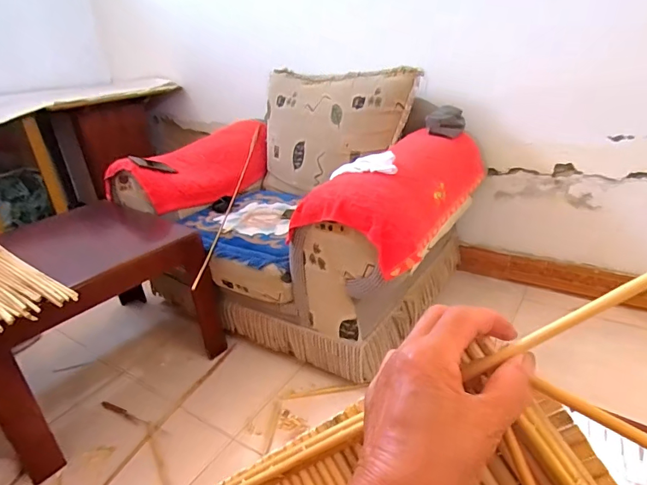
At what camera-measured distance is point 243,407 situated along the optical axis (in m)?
1.35

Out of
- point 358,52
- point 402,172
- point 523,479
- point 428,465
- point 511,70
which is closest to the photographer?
point 428,465

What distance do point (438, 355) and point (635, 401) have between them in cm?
109.4

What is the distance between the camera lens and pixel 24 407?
923mm

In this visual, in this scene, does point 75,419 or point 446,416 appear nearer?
point 446,416

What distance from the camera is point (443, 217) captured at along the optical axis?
1119 mm

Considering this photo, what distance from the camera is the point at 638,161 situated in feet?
3.95

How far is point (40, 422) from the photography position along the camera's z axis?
0.96 m

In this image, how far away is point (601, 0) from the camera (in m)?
1.41

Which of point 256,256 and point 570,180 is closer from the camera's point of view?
point 256,256

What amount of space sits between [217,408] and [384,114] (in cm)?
106.2

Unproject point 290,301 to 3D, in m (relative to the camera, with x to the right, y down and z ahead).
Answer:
(-0.089, 0.162, 1.162)

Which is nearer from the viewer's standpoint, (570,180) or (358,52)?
(570,180)

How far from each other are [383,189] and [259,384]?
798 mm

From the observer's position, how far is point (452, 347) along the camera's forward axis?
0.726ft

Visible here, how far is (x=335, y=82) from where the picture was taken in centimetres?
143.1

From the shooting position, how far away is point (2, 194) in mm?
1735

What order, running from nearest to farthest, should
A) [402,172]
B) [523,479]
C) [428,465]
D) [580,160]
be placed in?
[428,465]
[523,479]
[402,172]
[580,160]

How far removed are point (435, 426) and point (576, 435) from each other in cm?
9.3

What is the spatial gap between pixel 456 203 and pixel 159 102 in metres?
1.40

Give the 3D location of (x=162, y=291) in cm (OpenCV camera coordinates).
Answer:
(-59.8, 18.2, 156.9)

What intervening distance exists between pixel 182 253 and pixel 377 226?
21.96 inches

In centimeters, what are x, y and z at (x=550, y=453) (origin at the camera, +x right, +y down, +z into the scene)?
(11.8, 11.0, 22.0)
